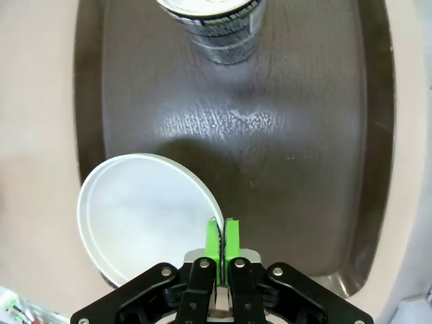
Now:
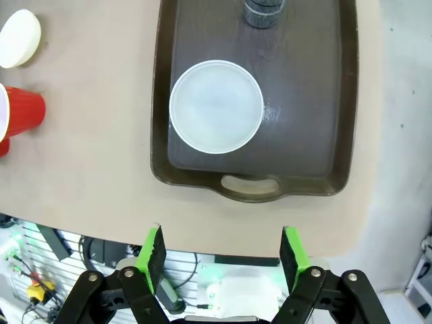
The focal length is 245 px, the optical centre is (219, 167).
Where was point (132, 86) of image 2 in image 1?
[66, 166]
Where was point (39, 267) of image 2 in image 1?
[40, 315]
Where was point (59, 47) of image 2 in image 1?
out of view
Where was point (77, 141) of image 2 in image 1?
[29, 227]
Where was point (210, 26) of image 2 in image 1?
[149, 69]
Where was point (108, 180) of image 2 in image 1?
[68, 272]
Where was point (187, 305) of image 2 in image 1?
out of view
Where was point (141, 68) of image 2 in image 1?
[71, 142]
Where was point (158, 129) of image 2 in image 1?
hidden
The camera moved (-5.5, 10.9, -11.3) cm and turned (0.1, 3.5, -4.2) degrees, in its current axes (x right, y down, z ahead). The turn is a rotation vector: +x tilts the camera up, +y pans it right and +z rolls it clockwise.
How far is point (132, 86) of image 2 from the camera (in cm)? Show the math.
Match in image 1: (66, 166)
Lens distortion: too large to triangulate
Depth: about 33.9 cm
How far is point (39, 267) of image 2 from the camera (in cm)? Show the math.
Match in image 1: (40, 315)
Lens distortion: too large to triangulate
Depth: about 61.2 cm
